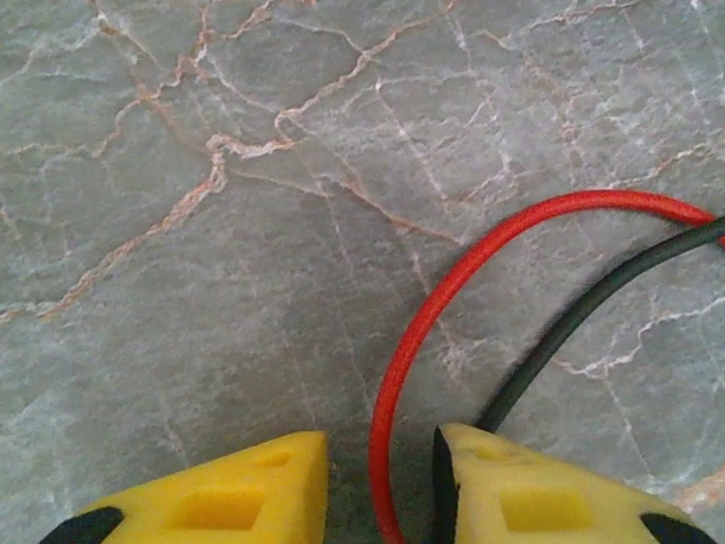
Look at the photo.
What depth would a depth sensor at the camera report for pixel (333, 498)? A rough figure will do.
4 inches

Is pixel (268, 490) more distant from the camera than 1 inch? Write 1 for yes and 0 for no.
1

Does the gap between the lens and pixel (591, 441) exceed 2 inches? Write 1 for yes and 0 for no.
1

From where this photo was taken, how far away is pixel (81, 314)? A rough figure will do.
4 inches

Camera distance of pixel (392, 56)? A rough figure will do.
4 inches

